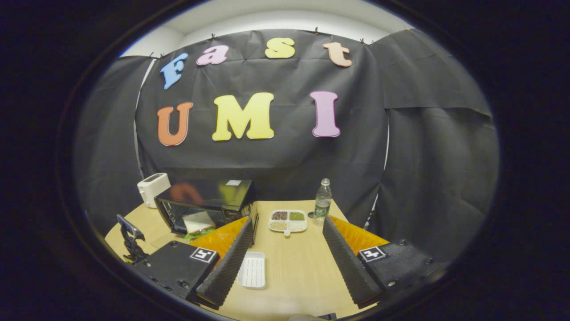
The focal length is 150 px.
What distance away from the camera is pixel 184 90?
62.2 centimetres

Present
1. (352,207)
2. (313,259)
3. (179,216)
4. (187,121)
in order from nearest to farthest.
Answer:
(313,259), (179,216), (187,121), (352,207)

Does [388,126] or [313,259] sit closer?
[313,259]

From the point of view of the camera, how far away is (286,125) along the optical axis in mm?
732

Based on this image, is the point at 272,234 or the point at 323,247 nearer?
the point at 323,247

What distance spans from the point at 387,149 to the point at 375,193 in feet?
1.132

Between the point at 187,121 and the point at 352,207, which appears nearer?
the point at 187,121

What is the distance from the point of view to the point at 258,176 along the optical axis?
78.0 centimetres

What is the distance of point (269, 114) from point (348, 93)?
18.82 inches

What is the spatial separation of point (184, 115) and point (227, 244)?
906 mm

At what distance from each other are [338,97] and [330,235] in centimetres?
79.3

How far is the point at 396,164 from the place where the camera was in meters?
0.654

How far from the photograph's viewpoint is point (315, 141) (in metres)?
0.743

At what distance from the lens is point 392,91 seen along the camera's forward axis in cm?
56.0

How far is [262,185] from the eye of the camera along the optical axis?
792 millimetres

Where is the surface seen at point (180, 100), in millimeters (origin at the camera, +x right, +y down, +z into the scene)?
(-672, -455, 637)

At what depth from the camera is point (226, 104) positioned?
687 mm

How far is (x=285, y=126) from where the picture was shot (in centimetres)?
73.3

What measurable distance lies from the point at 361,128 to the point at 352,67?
464 mm

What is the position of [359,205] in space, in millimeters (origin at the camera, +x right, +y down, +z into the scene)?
(507, 330, 852)

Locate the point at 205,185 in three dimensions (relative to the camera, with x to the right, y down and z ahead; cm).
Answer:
(-31.3, 9.7, 49.4)

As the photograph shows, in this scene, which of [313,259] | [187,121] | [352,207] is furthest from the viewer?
[352,207]

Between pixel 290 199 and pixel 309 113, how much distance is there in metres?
0.557
